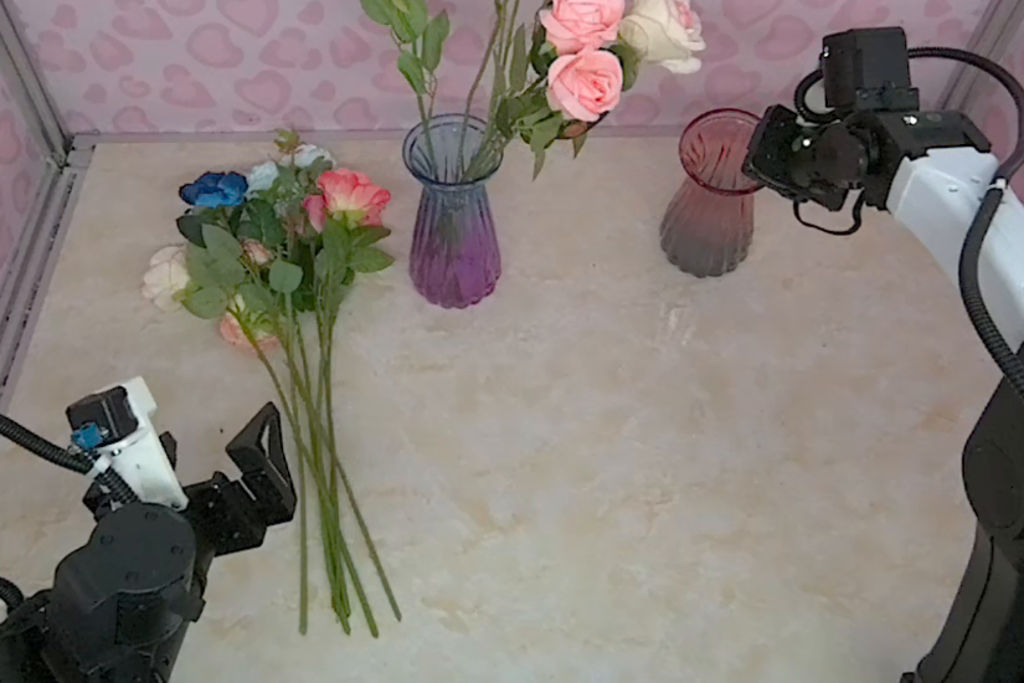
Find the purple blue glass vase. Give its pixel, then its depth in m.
(456, 155), 0.961 m
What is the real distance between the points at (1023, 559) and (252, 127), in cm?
98.5
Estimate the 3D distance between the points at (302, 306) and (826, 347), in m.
0.581
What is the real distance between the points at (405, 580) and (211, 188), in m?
0.470
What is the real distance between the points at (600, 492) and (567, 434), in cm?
7.2
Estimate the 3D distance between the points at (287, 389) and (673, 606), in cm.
43.0
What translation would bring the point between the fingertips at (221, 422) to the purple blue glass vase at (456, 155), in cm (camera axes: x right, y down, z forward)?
18.1, -22.0, 25.0
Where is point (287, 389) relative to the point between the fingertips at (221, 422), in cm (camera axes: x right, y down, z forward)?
0.5, 2.2, 25.6
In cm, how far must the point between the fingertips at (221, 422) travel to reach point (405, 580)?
27.2
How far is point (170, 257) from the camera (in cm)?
104.5
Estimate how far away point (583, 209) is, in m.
1.173
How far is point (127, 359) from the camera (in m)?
1.016
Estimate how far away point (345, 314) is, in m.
1.052
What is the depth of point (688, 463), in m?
0.940
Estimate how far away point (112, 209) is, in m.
1.181
